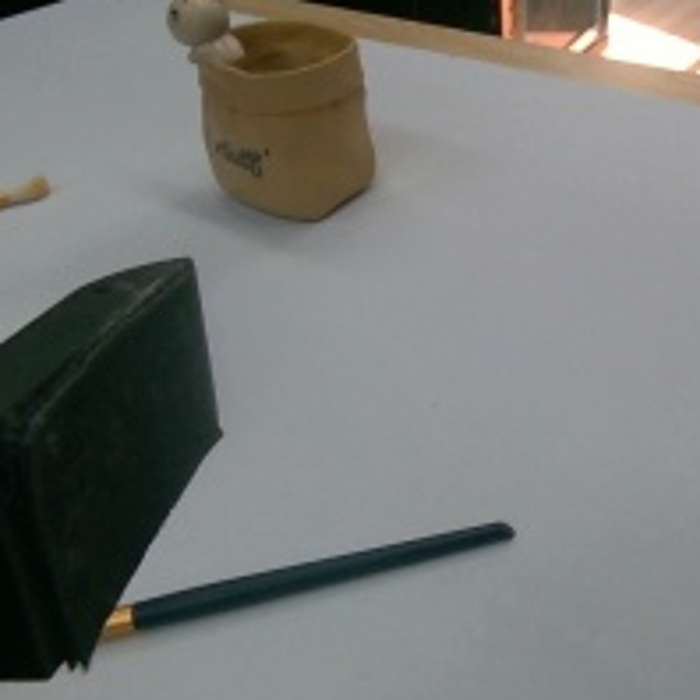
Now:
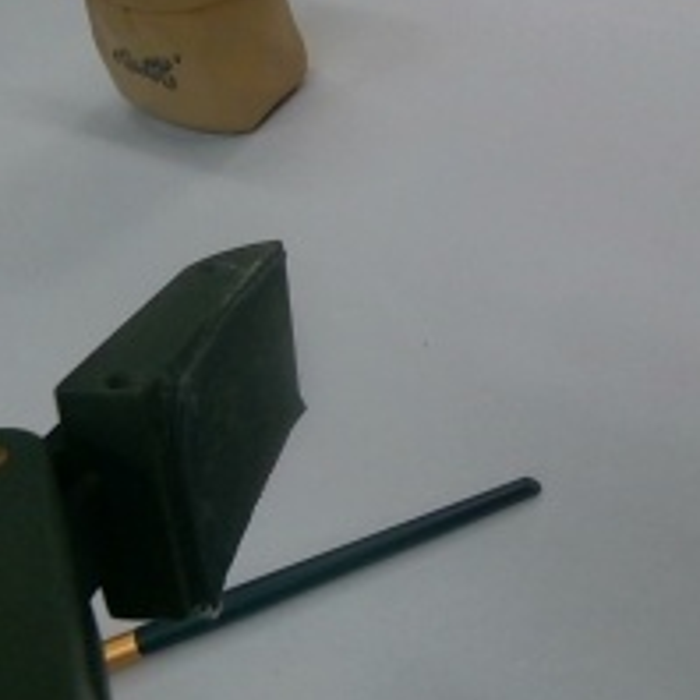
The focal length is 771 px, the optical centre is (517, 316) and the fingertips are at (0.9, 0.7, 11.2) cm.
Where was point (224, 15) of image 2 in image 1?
[310, 121]
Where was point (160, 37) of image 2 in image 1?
[256, 133]
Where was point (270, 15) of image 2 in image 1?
[349, 125]
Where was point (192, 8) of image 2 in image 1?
[285, 112]
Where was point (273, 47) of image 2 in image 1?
[348, 151]
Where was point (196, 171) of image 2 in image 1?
[265, 247]
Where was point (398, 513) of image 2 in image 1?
[371, 539]
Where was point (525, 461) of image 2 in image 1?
[504, 506]
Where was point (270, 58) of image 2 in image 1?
[344, 159]
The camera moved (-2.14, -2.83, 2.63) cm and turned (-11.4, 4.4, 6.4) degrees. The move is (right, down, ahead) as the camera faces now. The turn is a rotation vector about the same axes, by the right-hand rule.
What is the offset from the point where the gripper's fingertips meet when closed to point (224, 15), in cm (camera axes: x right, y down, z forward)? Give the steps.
Same point in image 1: (310, 121)
Lens distortion: small
Without the rotation = (310, 121) rotated by (11.4, -4.4, -6.4) degrees = (195, -30)
Shift in y = -30 - 15 = -45 px
Pixels from centre = -30 - 316 = -346 px
Depth = (focal length · move down - pixels from centre · move ahead) / shift = (771 · (-2.83) - (-346) · 2.63) / (-45) = (-2181.93 - (-909.98)) / (-45) = -1271.95 / (-45) = 28.3 cm
Right of the camera = (x - centre x) · depth / focal length = (224 - 517) · 28.3 / 771 = -10.8 cm
Down from the camera = (y - centre y) · depth / focal length = (15 - 316) · 28.3 / 771 = -11.0 cm
From the fingertips = (right, down, depth) - fingertips = (-10.8, -11.0, 28.3) - (0.9, 0.7, 11.2) = (-11.7, -11.7, 17.1) cm
If I closed now, would that point be between the fingertips? no
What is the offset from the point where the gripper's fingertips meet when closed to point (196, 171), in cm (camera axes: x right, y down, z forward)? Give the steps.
Same point in image 1: (265, 247)
Lens distortion: small
Without the rotation = (265, 247) rotated by (11.4, -4.4, -6.4) degrees = (172, 118)
Shift in y = 118 - 171 = -53 px
Pixels from centre = 118 - 316 = -198 px
Depth = (focal length · move down - pixels from centre · move ahead) / shift = (771 · (-2.83) - (-198) · 2.63) / (-53) = (-2181.93 - (-520.74)) / (-53) = -1661.19 / (-53) = 31.3 cm
Right of the camera = (x - centre x) · depth / focal length = (196 - 517) · 31.3 / 771 = -13.0 cm
Down from the camera = (y - centre y) · depth / focal length = (171 - 316) · 31.3 / 771 = -5.9 cm
From the fingertips = (right, down, depth) - fingertips = (-13.0, -5.9, 31.3) - (0.9, 0.7, 11.2) = (-13.9, -6.6, 20.1) cm
If I closed now, would that point be between the fingertips? no
